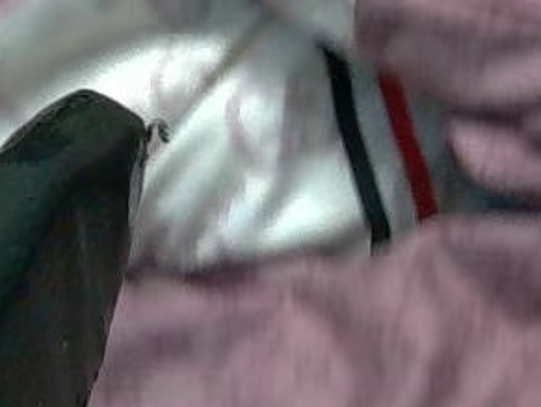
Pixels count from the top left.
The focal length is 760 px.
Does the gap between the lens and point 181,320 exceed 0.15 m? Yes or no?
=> yes
